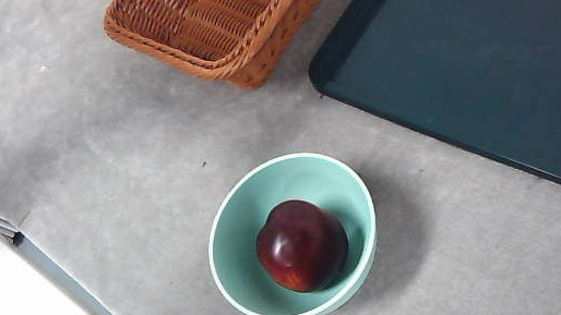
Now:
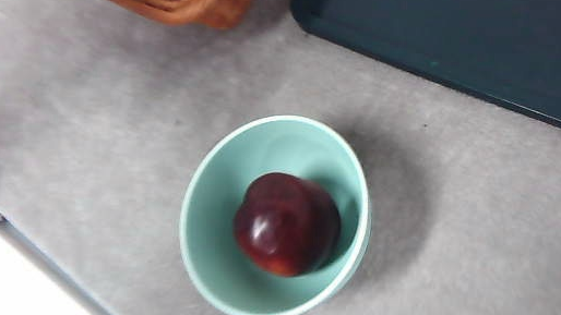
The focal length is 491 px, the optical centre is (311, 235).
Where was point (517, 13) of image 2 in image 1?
[497, 85]
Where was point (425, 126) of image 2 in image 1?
[421, 171]
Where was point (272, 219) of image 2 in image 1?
[292, 236]
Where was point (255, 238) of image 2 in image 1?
[276, 252]
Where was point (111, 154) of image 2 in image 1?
[141, 189]
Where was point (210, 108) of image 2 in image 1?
[234, 152]
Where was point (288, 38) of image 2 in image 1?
[305, 98]
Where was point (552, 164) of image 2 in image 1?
[528, 203]
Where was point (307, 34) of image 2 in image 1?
[322, 95]
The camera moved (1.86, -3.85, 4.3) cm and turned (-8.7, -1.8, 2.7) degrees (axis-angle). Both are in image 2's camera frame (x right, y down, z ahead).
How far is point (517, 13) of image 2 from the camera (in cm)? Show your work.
Same point in image 1: (497, 85)
Lens distortion: small
Without the rotation = (497, 85) rotated by (8.7, 1.8, -2.7) degrees = (518, -14)
Parallax in y = -14 - 13 = -27 px
Pixels from centre = -14 - 235 = -249 px
Depth = (focal length * move down - pixels from centre * move ahead) / parallax = (491 * (-3.85) - (-249) * 4.3) / (-27) = (-1890.35 - (-1070.7)) / (-27) = -819.65 / (-27) = 30.4 cm
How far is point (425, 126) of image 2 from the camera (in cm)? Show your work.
Same point in image 1: (421, 171)
Lens distortion: small
Without the rotation = (421, 171) rotated by (8.7, 1.8, -2.7) degrees = (436, 86)
Parallax in y = 86 - 126 = -40 px
Pixels from centre = 86 - 235 = -149 px
Depth = (focal length * move down - pixels from centre * move ahead) / parallax = (491 * (-3.85) - (-149) * 4.3) / (-40) = (-1890.35 - (-640.7)) / (-40) = -1249.65 / (-40) = 31.2 cm
